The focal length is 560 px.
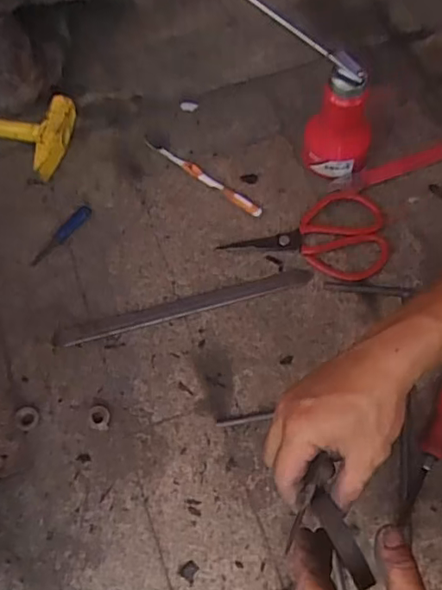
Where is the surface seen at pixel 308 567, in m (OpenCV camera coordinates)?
(0.058, 0.180, 0.358)

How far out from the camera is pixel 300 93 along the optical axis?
0.729 metres

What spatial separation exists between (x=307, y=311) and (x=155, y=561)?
11.81 inches

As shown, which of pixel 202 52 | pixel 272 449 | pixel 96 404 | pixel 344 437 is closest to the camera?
pixel 344 437

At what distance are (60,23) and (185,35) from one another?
151 millimetres

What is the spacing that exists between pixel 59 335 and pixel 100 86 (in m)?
0.330

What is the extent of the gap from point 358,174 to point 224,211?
16.2 centimetres

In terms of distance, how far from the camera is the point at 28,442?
574mm

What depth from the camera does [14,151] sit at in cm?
70.6

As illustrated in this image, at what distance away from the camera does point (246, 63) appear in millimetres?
738

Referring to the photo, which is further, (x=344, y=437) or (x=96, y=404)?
(x=96, y=404)

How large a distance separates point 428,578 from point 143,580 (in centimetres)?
26.8

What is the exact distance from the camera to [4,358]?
61.3 cm

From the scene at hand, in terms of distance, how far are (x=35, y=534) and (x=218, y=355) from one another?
0.836 ft

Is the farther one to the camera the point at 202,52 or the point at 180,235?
the point at 202,52

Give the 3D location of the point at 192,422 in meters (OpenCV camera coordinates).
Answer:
(-0.030, 0.133, 0.576)

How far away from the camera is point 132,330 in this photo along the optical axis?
24.34 inches

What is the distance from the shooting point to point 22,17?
0.679 m

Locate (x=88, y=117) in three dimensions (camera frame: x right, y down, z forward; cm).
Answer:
(-16.3, -21.7, 71.7)

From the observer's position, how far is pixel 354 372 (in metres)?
0.365

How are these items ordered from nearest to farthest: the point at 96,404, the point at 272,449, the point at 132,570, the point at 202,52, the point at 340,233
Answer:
1. the point at 272,449
2. the point at 132,570
3. the point at 96,404
4. the point at 340,233
5. the point at 202,52

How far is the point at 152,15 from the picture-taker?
0.760 m
